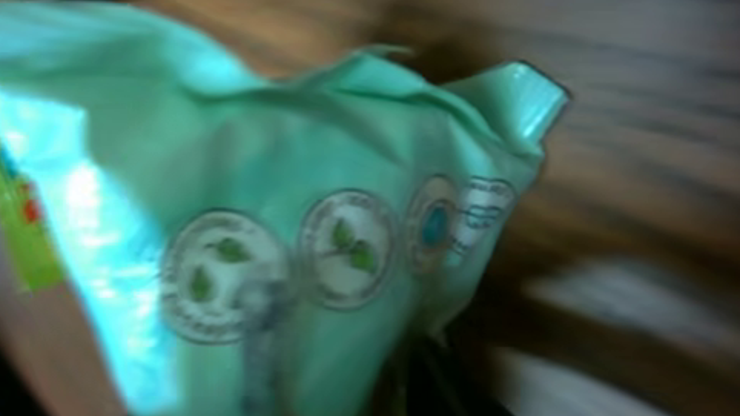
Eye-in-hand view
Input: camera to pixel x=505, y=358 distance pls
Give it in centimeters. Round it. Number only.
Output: 10
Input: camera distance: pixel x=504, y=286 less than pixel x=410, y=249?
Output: No.
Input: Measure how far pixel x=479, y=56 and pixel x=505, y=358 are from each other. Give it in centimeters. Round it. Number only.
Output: 6
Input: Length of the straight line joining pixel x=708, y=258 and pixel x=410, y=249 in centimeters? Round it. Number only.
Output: 4
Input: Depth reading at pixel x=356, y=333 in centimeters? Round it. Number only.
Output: 7
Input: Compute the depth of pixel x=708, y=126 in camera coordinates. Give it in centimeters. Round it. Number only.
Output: 7
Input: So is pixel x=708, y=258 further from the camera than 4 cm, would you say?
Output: Yes.
